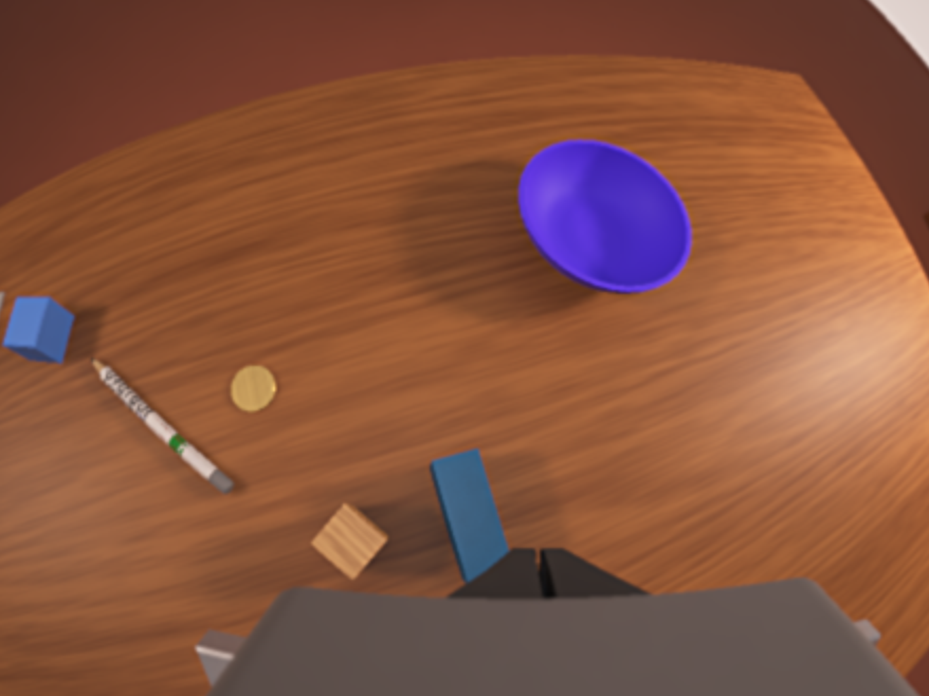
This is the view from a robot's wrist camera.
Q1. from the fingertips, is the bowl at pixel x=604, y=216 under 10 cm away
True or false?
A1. False

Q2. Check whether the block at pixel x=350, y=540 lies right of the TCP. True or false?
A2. False

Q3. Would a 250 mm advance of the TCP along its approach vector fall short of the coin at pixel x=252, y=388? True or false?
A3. False

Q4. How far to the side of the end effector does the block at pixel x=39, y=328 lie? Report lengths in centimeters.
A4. 26.6 cm to the left

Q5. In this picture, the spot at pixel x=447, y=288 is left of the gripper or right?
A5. Left

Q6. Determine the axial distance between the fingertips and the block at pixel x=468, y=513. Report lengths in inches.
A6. About 3.7 in

